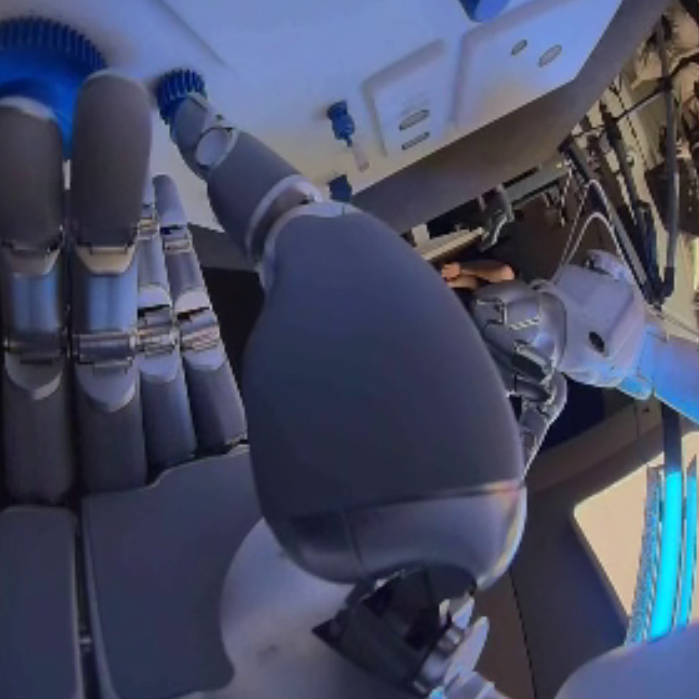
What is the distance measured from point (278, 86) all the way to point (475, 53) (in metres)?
0.121

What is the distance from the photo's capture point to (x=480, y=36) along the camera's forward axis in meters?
0.154

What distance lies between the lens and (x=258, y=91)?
5.19 inches

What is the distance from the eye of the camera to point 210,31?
81 millimetres

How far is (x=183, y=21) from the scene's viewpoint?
71 mm

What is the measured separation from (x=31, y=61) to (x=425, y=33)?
17.5 centimetres

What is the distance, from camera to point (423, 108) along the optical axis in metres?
0.203

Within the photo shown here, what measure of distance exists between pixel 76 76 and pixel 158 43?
0.032m

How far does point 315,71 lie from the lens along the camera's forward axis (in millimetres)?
136

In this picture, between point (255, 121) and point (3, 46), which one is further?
point (255, 121)

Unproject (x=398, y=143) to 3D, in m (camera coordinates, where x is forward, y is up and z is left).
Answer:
(0.241, 0.123, -0.043)

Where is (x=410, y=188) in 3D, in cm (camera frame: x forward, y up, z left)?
(41.3, 15.9, -8.4)

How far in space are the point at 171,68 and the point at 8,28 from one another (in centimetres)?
6.3

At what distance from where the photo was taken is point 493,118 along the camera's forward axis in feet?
0.933

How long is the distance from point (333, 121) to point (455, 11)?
8.5cm

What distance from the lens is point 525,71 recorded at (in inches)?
8.22

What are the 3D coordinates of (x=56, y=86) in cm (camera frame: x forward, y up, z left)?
(6.1, 6.2, 8.7)

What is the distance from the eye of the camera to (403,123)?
0.695ft

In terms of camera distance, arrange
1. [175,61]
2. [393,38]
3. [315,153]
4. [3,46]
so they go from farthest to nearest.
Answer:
[315,153], [393,38], [175,61], [3,46]

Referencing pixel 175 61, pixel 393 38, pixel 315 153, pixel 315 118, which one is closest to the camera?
pixel 175 61

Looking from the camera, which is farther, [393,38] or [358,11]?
[393,38]

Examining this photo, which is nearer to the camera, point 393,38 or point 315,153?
point 393,38

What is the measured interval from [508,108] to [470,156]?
11.1 centimetres
